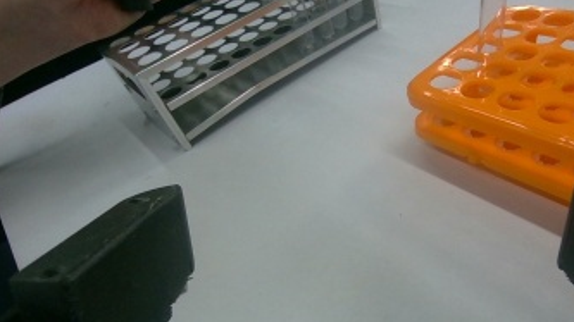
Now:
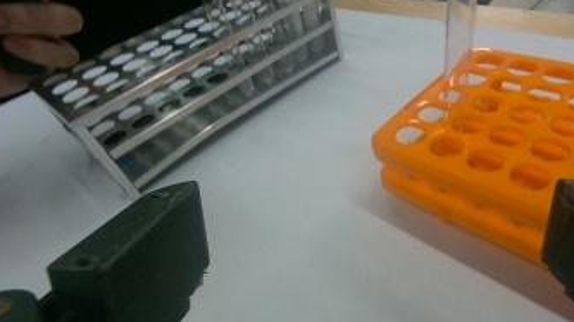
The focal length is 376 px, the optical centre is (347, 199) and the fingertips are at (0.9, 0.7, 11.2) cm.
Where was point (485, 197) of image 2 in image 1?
[515, 134]
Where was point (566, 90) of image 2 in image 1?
out of view
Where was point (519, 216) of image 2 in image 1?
[549, 150]
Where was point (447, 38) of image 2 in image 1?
out of view
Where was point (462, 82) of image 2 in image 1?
[496, 36]
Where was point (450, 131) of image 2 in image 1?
[484, 78]
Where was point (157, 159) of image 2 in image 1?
[205, 116]
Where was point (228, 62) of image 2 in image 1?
[273, 28]
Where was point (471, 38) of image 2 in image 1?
out of view
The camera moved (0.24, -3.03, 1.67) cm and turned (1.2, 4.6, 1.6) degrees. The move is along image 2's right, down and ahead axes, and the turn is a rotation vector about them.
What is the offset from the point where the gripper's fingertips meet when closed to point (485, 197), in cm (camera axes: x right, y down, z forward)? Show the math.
Same point in image 1: (515, 134)
Lens distortion: small
Corrected for the turn = (515, 134) rotated by (-1.2, -4.6, -1.6) degrees = (478, 140)
Disparity in y = 140 − 197 = -57 px
Pixels from centre = 140 − 199 = -59 px
Depth = (focal length × move down − pixels from centre × move ahead) / disparity = (376 × (-3.03) − (-59) × 1.67) / (-57) = (-1139.28 − (-98.53)) / (-57) = -1040.75 / (-57) = 18.3 cm
Right of the camera = (x − centre x) × depth / focal length = (485 − 347) × 18.3 / 376 = 6.7 cm
Down from the camera = (y − centre y) × depth / focal length = (197 − 199) × 18.3 / 376 = -0.1 cm
From the fingertips = (right, down, depth) − fingertips = (6.7, -0.1, 18.3) − (0.9, 0.7, 11.2) = (5.8, -0.8, 7.1) cm
Between the fingers? no
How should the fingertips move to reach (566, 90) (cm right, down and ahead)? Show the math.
Same point in image 1: out of view, so can't triangulate
Depth by eye ≈ 21.3 cm
Right of the camera = (x − centre x) × depth / focal length = (566 − 347) × 21.3 / 376 = 12.4 cm
Down from the camera = (y − centre y) × depth / focal length = (90 − 199) × 21.3 / 376 = -6.2 cm
From the fingertips = (right, down, depth) − fingertips = (12.4, -6.2, 21.3) − (0.9, 0.7, 11.2) = (11.5, -6.9, 10.1) cm
Between the fingers? no
